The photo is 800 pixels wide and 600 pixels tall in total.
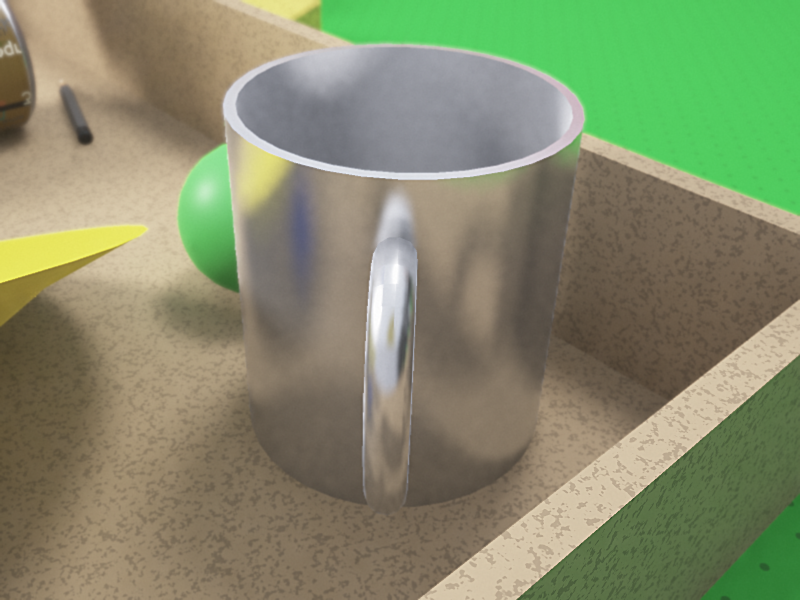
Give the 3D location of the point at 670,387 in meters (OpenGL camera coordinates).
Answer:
(0.087, -0.028, -0.278)

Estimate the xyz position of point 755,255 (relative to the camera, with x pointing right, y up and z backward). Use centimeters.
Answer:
(9.8, 1.2, -23.9)

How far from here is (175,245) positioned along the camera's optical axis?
0.352m

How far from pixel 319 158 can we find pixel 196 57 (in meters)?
0.186

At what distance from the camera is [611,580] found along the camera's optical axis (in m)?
0.160

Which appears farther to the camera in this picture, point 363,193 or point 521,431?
point 521,431

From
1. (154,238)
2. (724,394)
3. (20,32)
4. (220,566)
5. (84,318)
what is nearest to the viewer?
(724,394)

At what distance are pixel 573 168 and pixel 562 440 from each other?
92 millimetres

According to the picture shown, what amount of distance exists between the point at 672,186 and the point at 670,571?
113 millimetres

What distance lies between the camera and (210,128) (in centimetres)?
43.7

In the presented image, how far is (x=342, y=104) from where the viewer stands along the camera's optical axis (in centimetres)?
26.2

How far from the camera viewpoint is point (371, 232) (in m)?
0.191

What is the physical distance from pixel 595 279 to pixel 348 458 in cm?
10.7

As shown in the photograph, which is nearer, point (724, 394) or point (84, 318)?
point (724, 394)

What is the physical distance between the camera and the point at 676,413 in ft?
0.546

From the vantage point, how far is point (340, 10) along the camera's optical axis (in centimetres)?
64.8

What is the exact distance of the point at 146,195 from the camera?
1.271 feet
